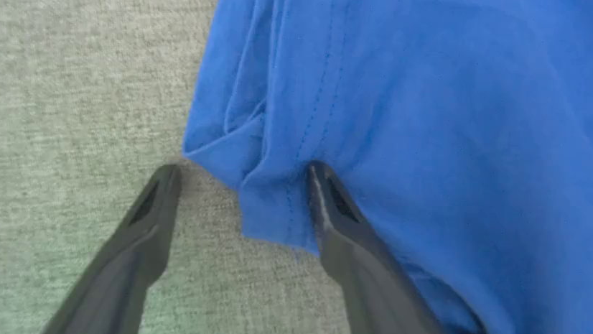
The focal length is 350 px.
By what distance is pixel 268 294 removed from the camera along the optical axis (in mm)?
104

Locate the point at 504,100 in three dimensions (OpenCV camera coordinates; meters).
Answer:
(0.058, -0.019, 0.105)

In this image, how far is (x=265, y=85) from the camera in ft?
0.306

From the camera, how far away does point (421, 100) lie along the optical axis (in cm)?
10.4

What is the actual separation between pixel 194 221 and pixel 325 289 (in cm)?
4.2

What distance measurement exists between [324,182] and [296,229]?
0.054ft

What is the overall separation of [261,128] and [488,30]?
2.78 inches

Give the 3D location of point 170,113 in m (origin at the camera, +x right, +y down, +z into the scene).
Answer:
(-0.034, -0.014, 0.092)

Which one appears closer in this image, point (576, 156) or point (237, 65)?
point (237, 65)

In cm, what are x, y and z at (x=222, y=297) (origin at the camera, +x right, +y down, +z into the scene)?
(-2.1, 3.6, 10.2)

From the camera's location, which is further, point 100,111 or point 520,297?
point 520,297

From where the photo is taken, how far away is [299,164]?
0.320 feet

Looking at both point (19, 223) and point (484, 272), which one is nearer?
point (19, 223)

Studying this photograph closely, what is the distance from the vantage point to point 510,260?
0.111 m

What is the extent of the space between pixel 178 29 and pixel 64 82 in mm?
33

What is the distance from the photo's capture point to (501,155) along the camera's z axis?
107mm

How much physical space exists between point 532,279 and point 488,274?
1.2 centimetres

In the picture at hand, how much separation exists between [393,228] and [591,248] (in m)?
0.061

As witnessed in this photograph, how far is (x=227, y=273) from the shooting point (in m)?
0.101

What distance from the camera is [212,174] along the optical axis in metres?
0.093

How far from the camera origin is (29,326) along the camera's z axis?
0.092 meters
